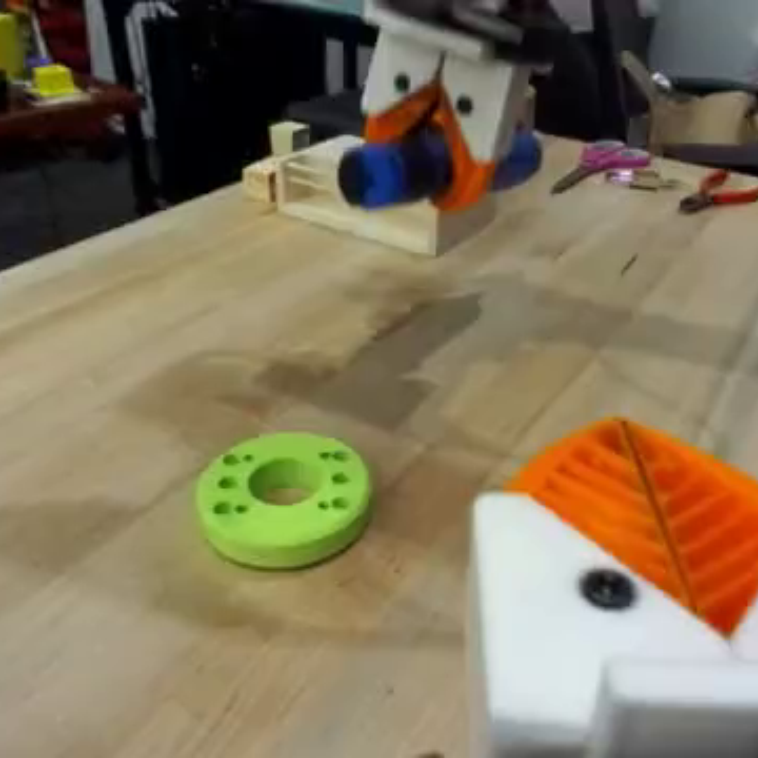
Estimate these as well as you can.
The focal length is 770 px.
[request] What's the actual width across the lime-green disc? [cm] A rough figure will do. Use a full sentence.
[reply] The real width of the lime-green disc is roughly 8 cm.
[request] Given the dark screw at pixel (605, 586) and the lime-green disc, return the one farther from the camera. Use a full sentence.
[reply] When the dark screw at pixel (605, 586) and the lime-green disc are compared by camera distance, the farther is the lime-green disc.
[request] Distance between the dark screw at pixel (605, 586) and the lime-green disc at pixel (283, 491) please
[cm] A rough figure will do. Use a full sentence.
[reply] Taking depth into account, the dark screw at pixel (605, 586) and the lime-green disc at pixel (283, 491) are 32 cm apart.
